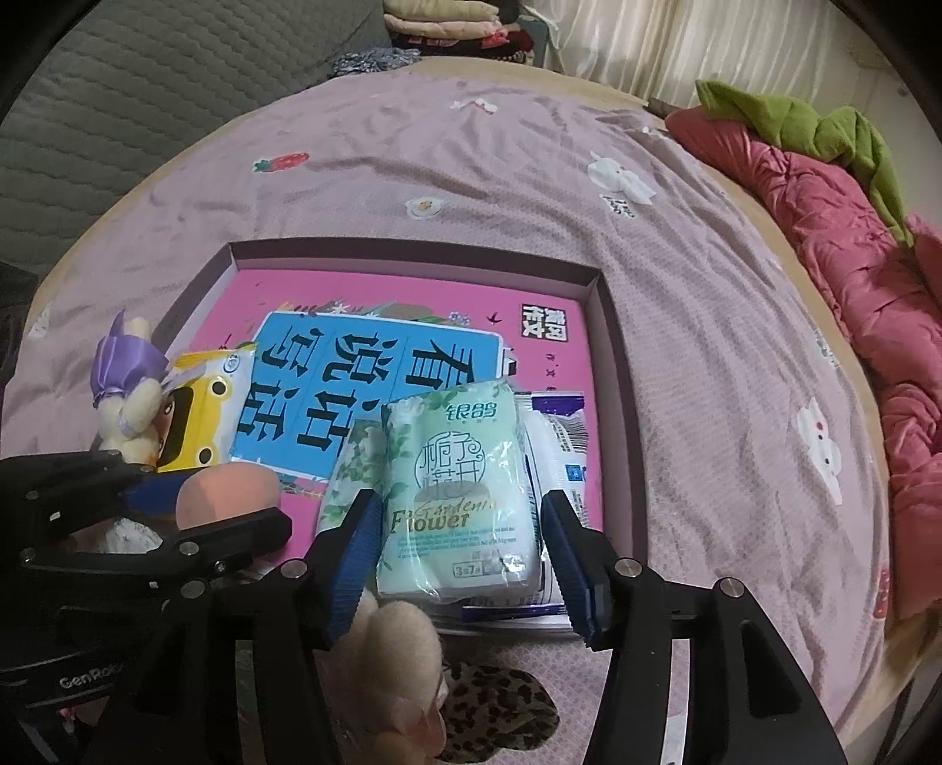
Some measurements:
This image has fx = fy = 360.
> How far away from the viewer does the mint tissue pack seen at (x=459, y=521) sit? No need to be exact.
Depth: 4 inches.
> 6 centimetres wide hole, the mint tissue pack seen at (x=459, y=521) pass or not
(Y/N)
Y
